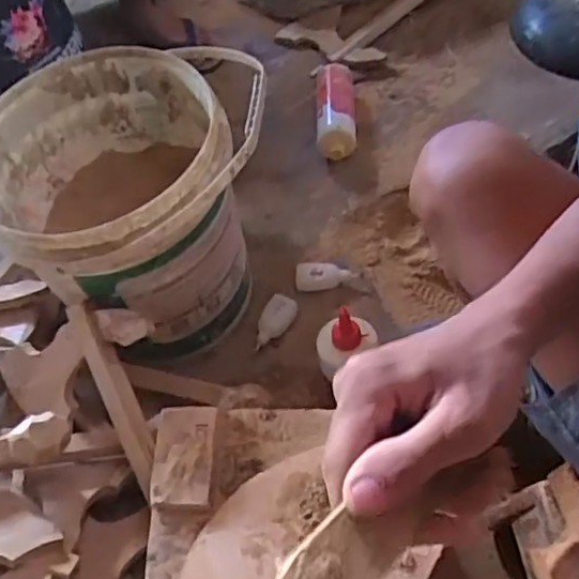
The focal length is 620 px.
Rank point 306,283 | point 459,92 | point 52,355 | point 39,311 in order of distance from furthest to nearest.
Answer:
point 459,92 → point 306,283 → point 39,311 → point 52,355

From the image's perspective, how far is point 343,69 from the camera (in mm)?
1087

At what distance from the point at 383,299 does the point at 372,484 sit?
0.617 metres

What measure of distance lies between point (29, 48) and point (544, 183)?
835 millimetres

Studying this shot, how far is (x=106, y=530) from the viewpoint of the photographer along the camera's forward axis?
70.3cm

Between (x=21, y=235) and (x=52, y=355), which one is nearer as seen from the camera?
(x=21, y=235)

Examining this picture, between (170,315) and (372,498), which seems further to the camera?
(170,315)

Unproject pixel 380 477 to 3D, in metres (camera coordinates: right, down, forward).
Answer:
(0.039, 0.082, 0.276)

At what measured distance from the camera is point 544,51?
1.094 meters

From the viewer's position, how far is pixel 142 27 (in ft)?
4.070

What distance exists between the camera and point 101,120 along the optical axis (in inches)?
31.70

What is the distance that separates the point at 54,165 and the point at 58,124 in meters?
0.059

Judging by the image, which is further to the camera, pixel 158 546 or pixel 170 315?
pixel 170 315

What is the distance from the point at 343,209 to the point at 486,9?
0.663 metres

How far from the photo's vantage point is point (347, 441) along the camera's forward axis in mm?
291

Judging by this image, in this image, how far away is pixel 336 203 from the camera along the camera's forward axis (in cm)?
97.3

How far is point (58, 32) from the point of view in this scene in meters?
0.992

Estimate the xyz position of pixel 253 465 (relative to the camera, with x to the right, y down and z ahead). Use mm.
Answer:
(-36, 166, 589)

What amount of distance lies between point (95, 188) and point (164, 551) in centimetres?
48.3

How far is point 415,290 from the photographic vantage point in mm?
900

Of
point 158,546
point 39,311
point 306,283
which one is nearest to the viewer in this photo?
point 158,546

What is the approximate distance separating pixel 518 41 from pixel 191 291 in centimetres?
78.7

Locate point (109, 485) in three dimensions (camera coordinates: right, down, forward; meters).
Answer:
(-0.207, 0.225, 0.704)
